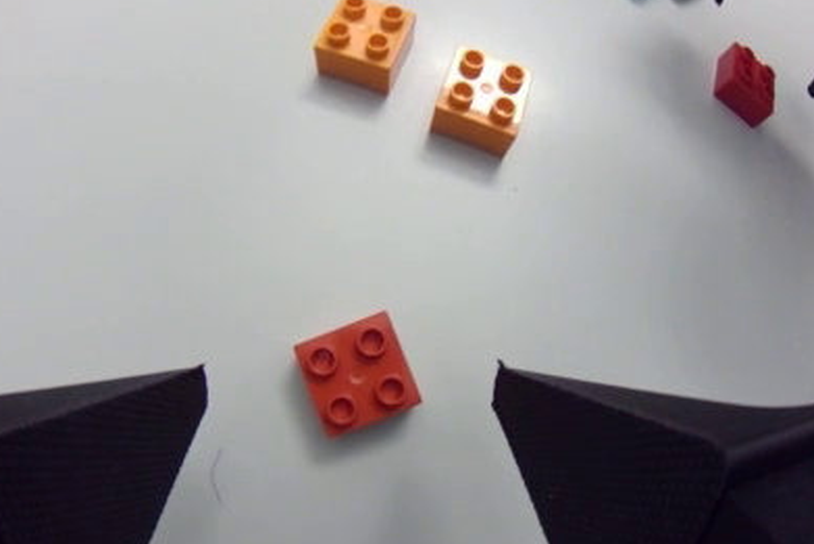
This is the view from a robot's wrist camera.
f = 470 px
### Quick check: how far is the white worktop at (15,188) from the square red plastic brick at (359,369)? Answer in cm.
17.8

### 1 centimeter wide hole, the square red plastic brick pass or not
no

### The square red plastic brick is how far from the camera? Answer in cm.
14.2

